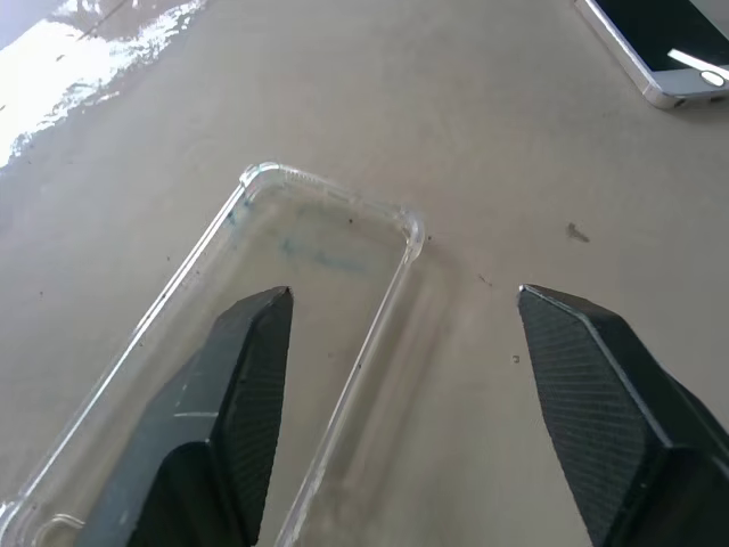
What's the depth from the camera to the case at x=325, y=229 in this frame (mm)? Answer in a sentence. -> Looking through the camera, the case at x=325, y=229 is about 150 millimetres away.
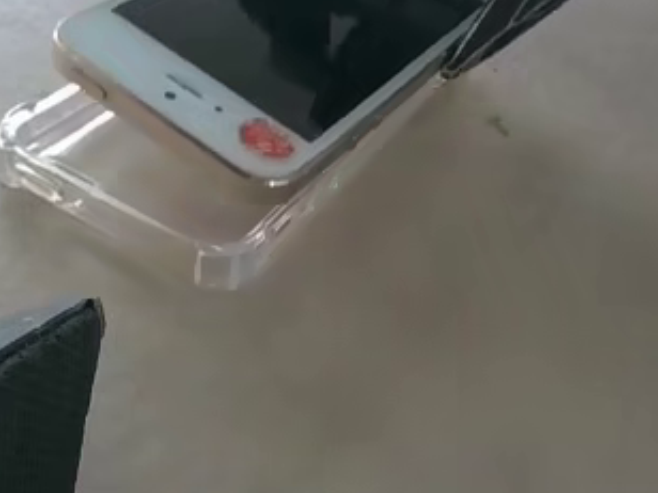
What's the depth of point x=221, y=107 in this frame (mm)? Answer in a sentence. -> Looking through the camera, point x=221, y=107 is about 166 millimetres away.
